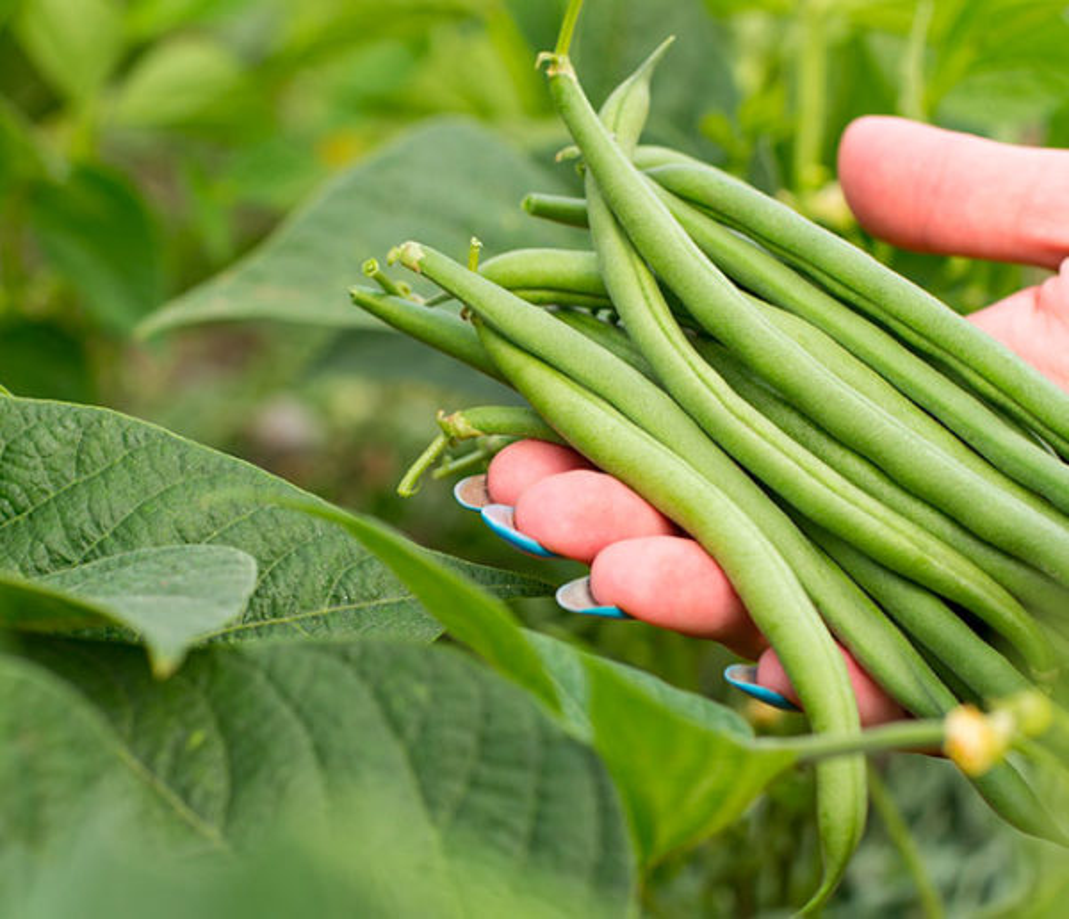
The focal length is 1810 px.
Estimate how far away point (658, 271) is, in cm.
35.8
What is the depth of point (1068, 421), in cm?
34.9
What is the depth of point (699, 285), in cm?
35.3
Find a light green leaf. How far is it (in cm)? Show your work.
Pixel: (606, 707)
Edge pixels: (296, 504), (745, 807)
Size in the image = sqrt((745 - 296)^2 + (807 - 504)^2) = 542 px
Physical size: about 8.5 cm
Depth = focal length * physical size / size in the image = 1810 * 8.5 / 542 = 28.4 cm
